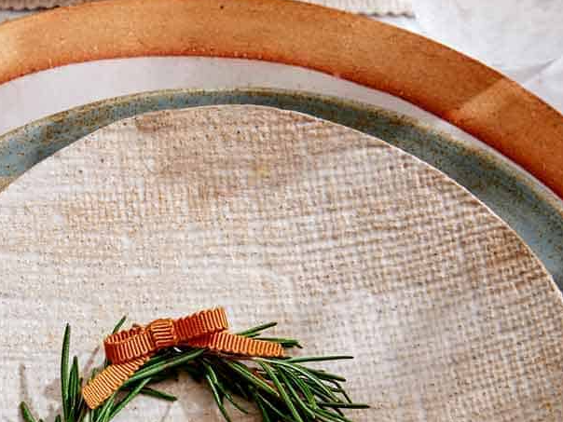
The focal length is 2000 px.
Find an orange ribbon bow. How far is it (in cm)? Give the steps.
Position in the image: (165, 338)
Opposite edges: (83, 385), (279, 341)
Apparent size = √((279 - 83)² + (385 - 341)²) = 201 px
True size ≈ 5.4 cm
Distance = focal length · true size / apparent size = 2000 · 5.4 / 201 = 53.7 cm
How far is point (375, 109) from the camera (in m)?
0.58
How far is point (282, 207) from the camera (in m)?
0.56
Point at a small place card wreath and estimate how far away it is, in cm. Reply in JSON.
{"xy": [281, 419], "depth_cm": 54.6}
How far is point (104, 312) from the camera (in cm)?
55.6
